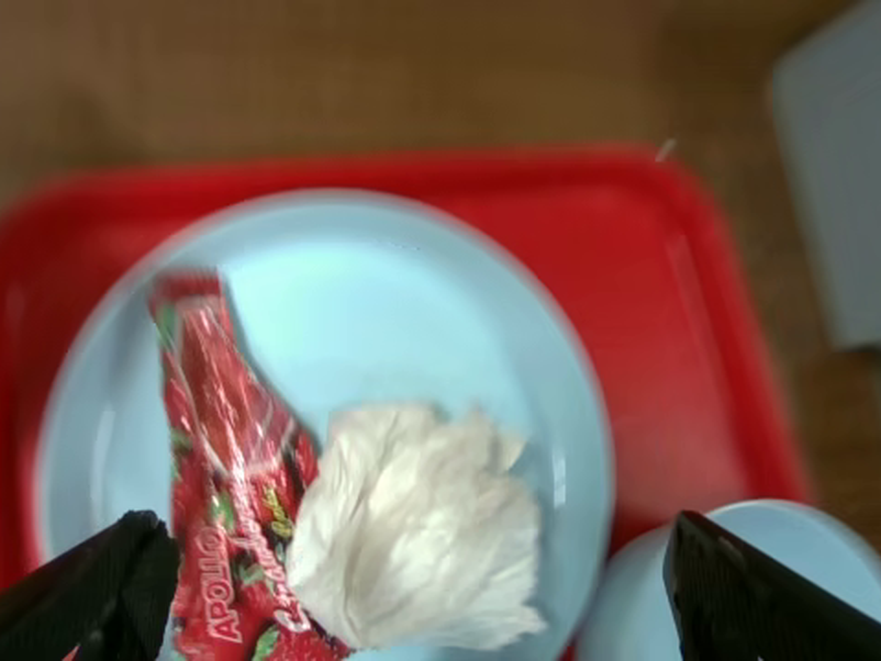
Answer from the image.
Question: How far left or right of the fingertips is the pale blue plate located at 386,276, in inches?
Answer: Left 0.5 inches.

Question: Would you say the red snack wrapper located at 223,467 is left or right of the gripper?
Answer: Left.

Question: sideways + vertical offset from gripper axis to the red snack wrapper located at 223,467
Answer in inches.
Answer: Left 2.6 inches and down 2.1 inches.

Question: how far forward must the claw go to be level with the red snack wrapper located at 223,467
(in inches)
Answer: About 3.4 inches.

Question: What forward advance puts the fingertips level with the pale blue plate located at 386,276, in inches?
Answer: About 5.6 inches.

